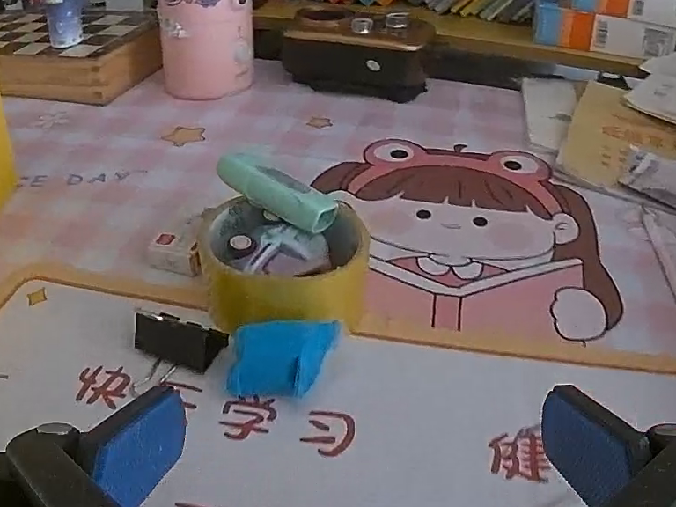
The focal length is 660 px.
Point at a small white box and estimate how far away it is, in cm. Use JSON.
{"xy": [172, 252], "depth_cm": 35.8}
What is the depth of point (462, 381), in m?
0.30
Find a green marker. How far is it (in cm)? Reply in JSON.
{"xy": [279, 191], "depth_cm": 33.2}
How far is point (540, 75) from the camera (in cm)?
62.5
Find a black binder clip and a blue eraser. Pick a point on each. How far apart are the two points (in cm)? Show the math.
Black binder clip: at (178, 340), depth ≈ 30.4 cm
Blue eraser: at (282, 353), depth ≈ 28.7 cm
Offset across the image ≈ 5.2 cm
Depth offset = 30.4 − 28.7 = 1.7 cm
Straight-line distance = √(offset across the image² + depth offset²) = √(5.2² + 1.7²) = 5.5 cm
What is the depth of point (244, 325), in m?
0.31
